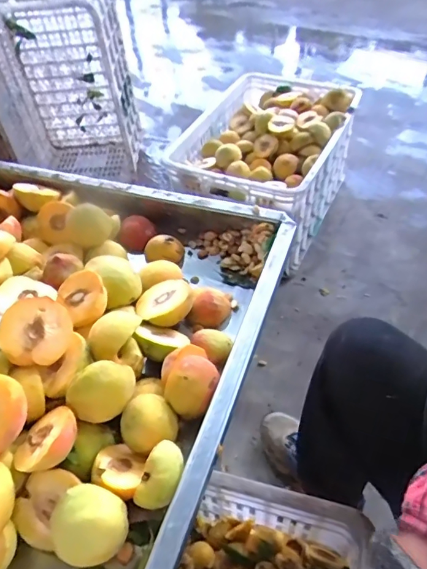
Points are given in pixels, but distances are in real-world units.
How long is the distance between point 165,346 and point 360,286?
776 millimetres

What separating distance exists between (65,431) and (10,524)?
0.283ft

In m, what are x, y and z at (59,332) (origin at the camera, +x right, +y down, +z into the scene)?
(-0.154, 0.048, 0.445)

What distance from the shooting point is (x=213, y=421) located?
42.6 cm

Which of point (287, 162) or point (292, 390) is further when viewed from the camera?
point (287, 162)

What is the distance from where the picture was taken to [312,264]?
45.94 inches

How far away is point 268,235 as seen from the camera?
601 mm

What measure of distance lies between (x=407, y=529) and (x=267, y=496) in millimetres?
271

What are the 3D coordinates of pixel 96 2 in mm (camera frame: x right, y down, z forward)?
(-297, -715, 1125)

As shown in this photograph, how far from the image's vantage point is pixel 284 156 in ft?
3.462

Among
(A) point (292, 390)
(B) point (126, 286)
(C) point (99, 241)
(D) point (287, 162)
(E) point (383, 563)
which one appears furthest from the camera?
(D) point (287, 162)

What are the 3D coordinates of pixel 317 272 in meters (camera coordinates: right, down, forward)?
(0.271, -0.031, 1.158)

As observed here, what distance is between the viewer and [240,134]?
1.249 meters

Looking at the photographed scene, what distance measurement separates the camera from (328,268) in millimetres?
1166

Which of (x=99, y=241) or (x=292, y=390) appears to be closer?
(x=99, y=241)

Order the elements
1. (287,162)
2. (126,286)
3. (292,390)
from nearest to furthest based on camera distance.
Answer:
(126,286) → (292,390) → (287,162)

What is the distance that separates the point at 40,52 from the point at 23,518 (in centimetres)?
141.9

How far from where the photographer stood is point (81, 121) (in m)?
1.557

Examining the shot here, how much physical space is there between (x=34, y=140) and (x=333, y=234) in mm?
1008

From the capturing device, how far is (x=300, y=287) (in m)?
1.121

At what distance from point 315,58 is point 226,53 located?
19.29 inches

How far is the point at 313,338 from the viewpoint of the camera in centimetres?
101.1
